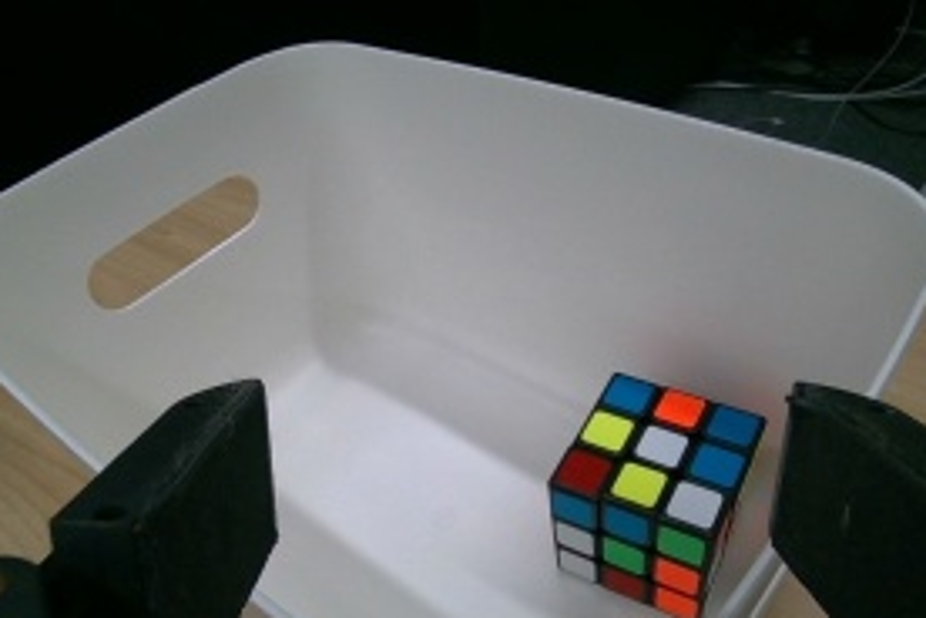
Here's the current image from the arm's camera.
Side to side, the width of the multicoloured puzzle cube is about 2.2 in.
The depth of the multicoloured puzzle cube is 9.4 in.
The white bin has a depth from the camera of 11.6 in.
